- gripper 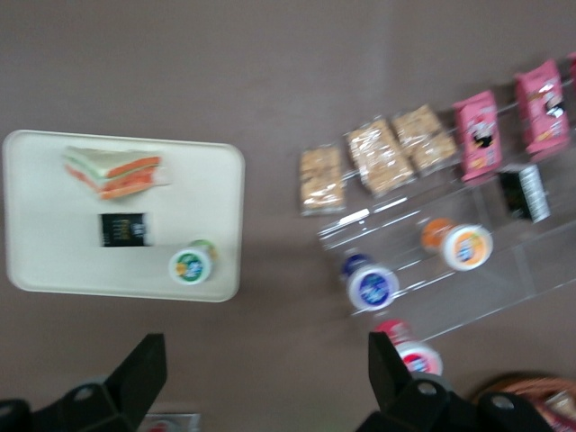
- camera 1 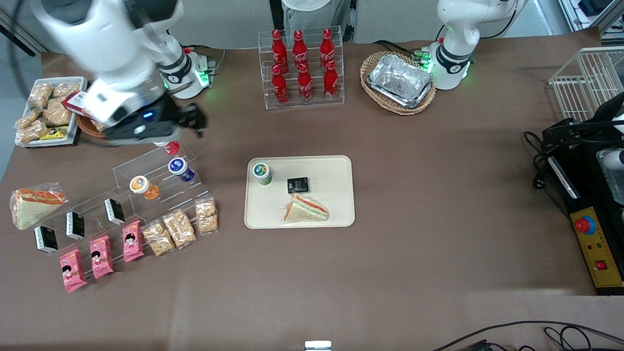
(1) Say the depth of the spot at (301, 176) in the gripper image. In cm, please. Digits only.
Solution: 54.3
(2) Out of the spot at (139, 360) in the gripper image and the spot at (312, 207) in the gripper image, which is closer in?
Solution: spot at (139, 360) in the gripper image
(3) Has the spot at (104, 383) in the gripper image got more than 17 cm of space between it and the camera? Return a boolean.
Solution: false
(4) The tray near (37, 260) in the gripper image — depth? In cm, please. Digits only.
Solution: 58.2
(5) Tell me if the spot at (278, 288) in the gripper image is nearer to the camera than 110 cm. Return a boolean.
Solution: true
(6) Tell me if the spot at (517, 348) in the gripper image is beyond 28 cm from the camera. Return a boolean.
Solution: true
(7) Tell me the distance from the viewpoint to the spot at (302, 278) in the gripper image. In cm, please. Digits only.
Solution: 60.1
